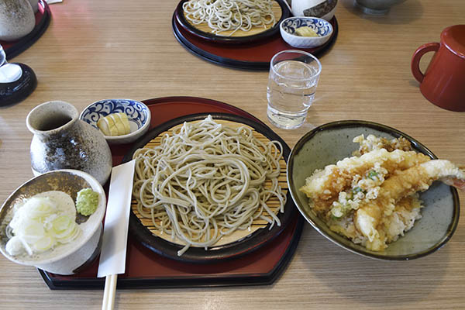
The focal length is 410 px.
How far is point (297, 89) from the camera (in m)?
0.601
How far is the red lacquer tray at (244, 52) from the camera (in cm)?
72.3
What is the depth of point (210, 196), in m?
0.452
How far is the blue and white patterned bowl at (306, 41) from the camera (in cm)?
73.2
